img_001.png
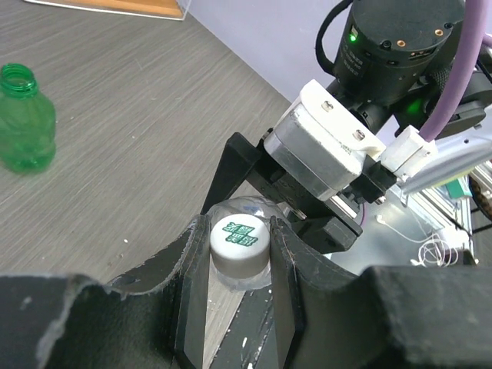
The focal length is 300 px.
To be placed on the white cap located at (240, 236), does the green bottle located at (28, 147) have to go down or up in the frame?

down

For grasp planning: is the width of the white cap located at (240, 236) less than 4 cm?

yes

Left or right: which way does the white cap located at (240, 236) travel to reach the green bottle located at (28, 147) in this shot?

left

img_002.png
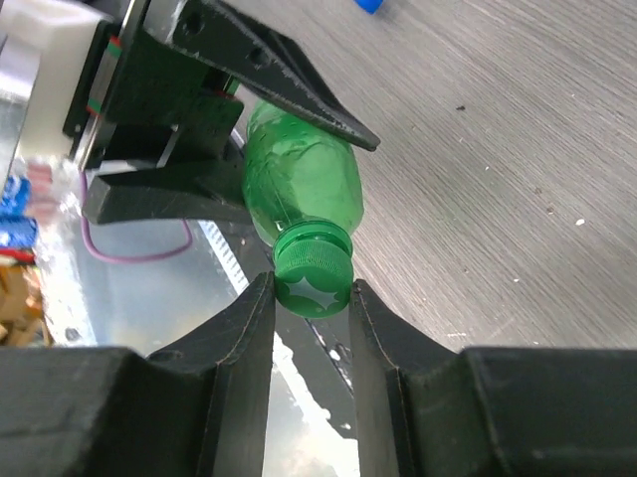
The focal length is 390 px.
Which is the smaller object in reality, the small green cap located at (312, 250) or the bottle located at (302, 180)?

small green cap

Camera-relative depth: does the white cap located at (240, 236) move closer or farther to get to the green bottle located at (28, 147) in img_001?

farther

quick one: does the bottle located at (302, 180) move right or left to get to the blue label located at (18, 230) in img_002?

left

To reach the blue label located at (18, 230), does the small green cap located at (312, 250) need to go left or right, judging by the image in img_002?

left

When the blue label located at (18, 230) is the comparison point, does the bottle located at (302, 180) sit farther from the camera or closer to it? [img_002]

closer

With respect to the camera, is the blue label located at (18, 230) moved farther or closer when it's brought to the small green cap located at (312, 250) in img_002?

closer

